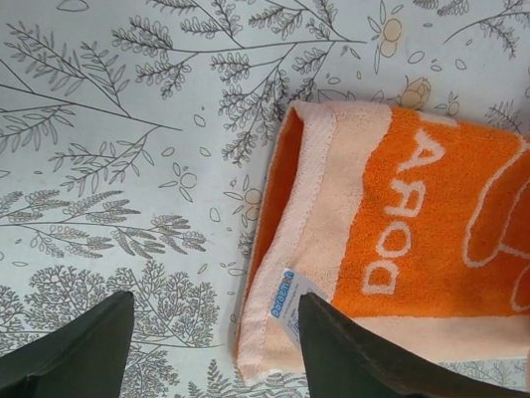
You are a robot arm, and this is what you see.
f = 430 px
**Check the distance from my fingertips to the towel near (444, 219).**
184 mm

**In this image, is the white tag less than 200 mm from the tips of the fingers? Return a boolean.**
True

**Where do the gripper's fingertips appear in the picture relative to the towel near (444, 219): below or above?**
Below

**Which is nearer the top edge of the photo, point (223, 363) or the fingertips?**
The fingertips

